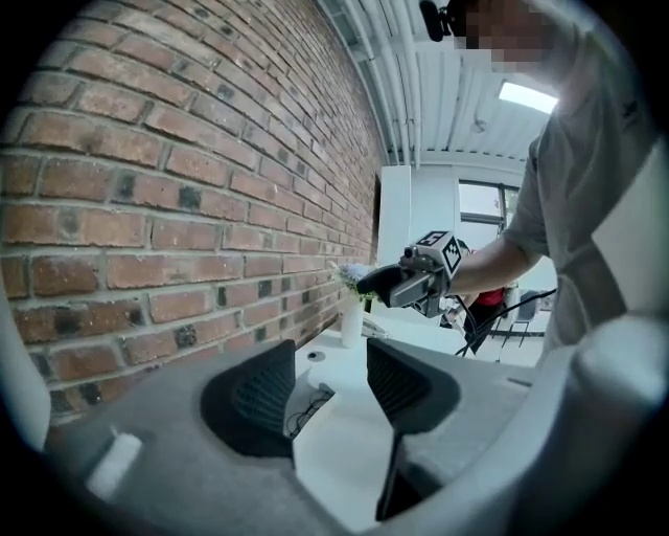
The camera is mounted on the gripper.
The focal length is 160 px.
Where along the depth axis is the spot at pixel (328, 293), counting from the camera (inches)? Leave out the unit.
27.7
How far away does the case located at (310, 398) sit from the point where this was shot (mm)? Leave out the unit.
295
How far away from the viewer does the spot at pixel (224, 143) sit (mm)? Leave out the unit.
216
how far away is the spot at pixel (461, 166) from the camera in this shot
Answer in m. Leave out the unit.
1.928
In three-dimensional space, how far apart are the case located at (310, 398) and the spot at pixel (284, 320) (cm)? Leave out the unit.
22.6
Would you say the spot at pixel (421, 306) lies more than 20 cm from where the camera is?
Yes.
